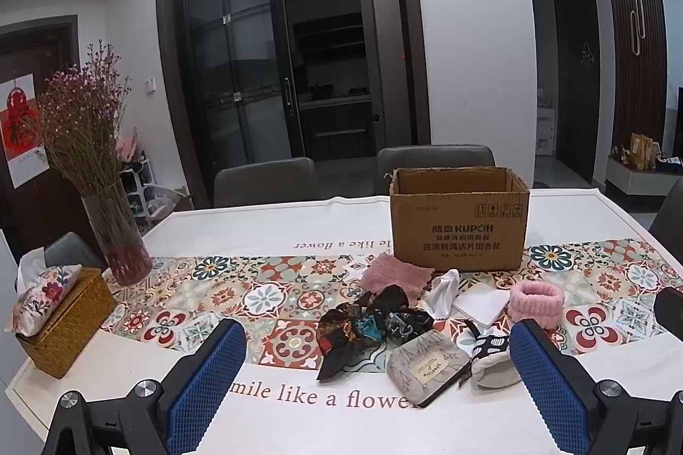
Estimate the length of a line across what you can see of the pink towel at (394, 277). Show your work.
Physical span ~ 10.2 cm
Endpoints: (367, 267), (424, 288)
Span in pixels = sqrt((424 - 367)**2 + (288 - 267)**2) = 61 px
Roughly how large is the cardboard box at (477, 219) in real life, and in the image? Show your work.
Physical span ~ 22.8 cm
Endpoints: (391, 219), (527, 219)
Span in pixels = 527 - 391 = 136 px
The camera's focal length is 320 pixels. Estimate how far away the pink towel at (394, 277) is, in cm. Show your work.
Distance from the camera = focal length * physical span / span in pixels = 320 * 10.2 / 61 = 53.5 cm
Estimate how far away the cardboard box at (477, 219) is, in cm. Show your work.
Distance from the camera = focal length * physical span / span in pixels = 320 * 22.8 / 136 = 53.6 cm
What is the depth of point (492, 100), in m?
1.488
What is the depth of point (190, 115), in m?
1.730
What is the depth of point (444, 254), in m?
0.546
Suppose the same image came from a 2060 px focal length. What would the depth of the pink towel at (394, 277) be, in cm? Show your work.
Distance from the camera = focal length * physical span / span in pixels = 2060 * 10.2 / 61 = 344.5 cm
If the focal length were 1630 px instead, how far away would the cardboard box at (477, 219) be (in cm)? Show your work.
Distance from the camera = focal length * physical span / span in pixels = 1630 * 22.8 / 136 = 273.3 cm
